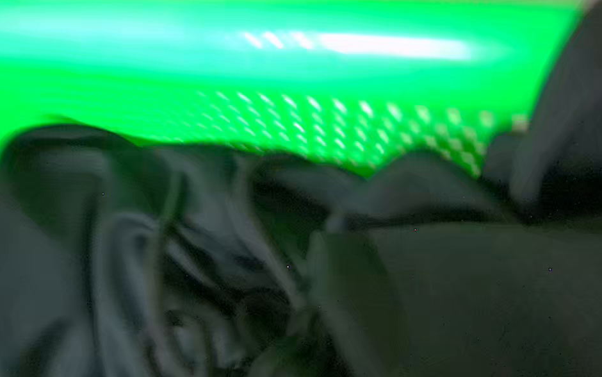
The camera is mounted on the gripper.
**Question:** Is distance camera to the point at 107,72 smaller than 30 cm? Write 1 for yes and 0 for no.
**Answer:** 1

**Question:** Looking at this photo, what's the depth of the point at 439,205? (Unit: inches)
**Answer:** ~4.1 in

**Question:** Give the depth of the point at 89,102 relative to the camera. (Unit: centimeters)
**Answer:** ~18.4 cm

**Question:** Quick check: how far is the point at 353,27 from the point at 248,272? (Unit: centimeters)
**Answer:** ~10.2 cm

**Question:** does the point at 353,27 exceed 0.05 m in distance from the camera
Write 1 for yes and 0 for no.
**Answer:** 1

